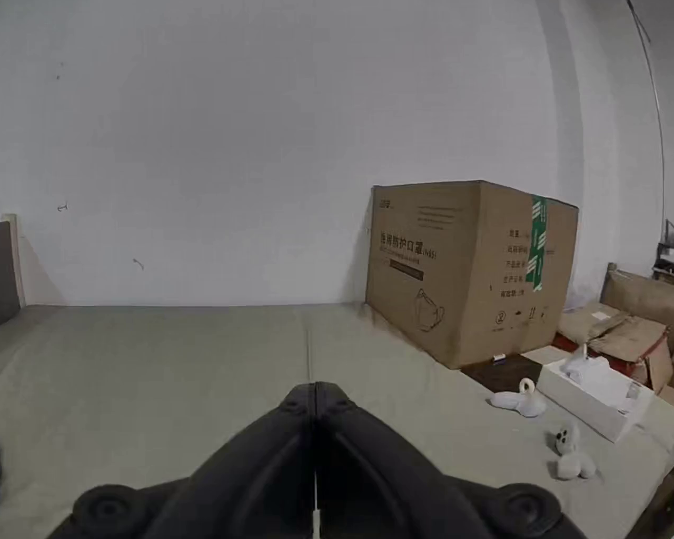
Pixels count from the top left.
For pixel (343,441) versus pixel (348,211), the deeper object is pixel (348,211).
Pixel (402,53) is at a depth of 108 cm.
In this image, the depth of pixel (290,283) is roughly 117 cm.
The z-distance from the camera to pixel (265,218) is 109 cm.
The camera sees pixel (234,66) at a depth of 91 cm.
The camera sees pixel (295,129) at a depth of 104 cm.
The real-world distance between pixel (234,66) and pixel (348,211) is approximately 73 cm.
